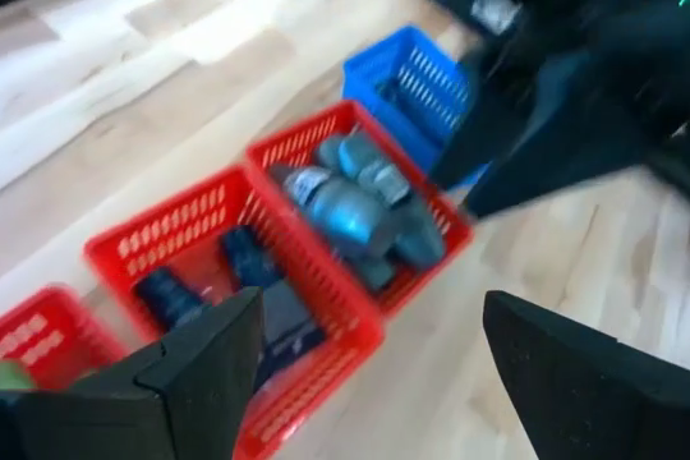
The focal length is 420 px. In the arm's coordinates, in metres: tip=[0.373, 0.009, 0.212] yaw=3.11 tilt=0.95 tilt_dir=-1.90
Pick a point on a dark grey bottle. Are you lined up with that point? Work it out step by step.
Dark grey bottle: pixel (344, 211)
Where the gripper would land if lowered vertically: (226, 418)
Offset right in the image ≈ 0.055 m
Offset up in the image ≈ 0.137 m
Image right, in the arm's axes = (cos(yaw), sin(yaw)) = (cos(3.11), sin(3.11)) = (-1.000, 0.032)
Image up, in the arm's axes = (-sin(yaw), cos(yaw)) = (-0.032, -1.000)
Move = offset right * image right + offset up * image up = 0.055 * (-1.000, 0.032) + 0.137 * (-0.032, -1.000) = (-0.059, -0.135) m
Goal = tip + move = (0.373, 0.009) + (-0.059, -0.135) = (0.314, -0.126) m
Length of the move = sqrt((-0.059)^2 + (-0.135)^2) = 0.147 m
Lined up (within 0.02 m)? 0.147 >= 0.02, so no
